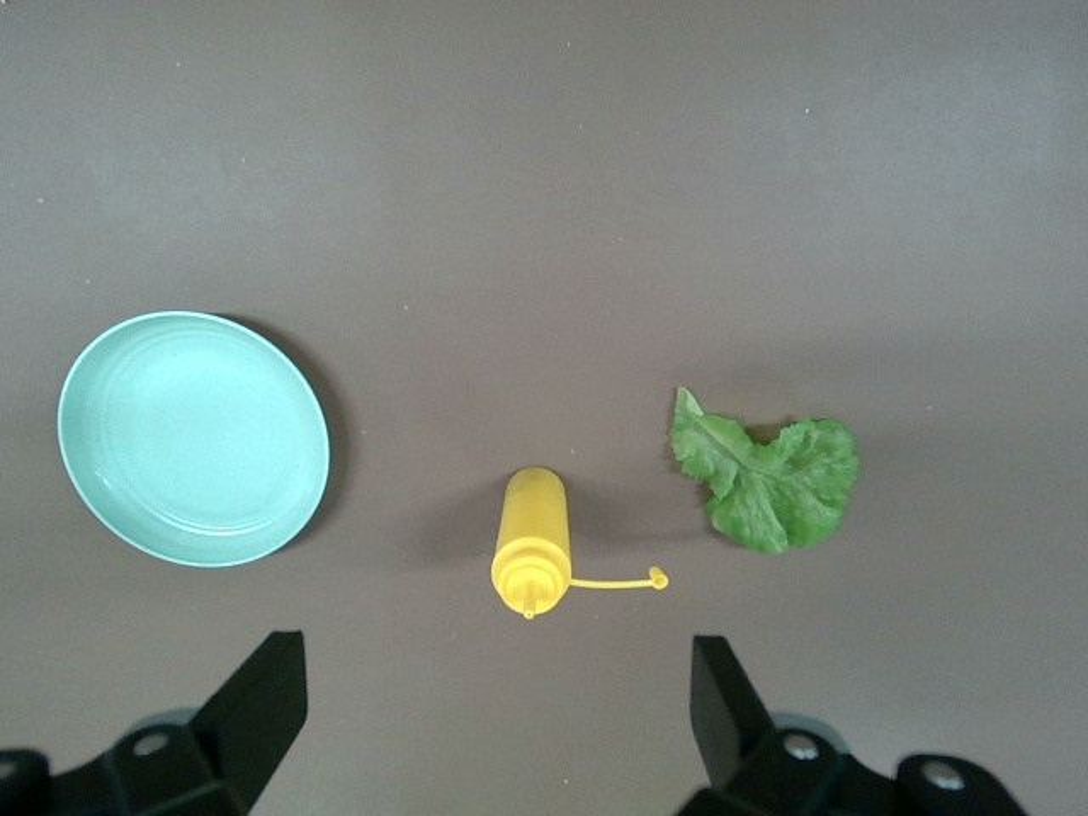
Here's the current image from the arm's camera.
### Quick one: the mint-green plate near [191, 429] wider than 4 inches?
Yes

### Which side of the image would the yellow squeeze bottle move toward on its way to the green lettuce leaf, the left or the right?
Right

### Is the green lettuce leaf found to the left or right of the mint-green plate near [191, 429] in this wrist-cam image?
Right

### Is the yellow squeeze bottle down or up from the mint-green plate near [191, 429], going by the image?
Down

